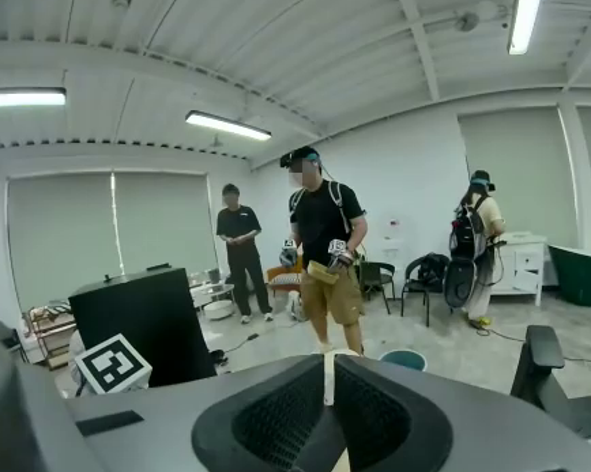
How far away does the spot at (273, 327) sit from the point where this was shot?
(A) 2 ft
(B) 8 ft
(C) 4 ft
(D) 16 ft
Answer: (B) 8 ft
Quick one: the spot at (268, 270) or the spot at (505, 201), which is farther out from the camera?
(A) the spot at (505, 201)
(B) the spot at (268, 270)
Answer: (B) the spot at (268, 270)
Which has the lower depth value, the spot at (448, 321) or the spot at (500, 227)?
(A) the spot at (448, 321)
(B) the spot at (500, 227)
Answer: (B) the spot at (500, 227)
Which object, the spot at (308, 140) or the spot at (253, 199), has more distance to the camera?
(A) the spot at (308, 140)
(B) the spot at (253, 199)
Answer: (B) the spot at (253, 199)
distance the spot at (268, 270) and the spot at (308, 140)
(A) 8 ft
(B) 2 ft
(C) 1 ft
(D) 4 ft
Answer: (A) 8 ft
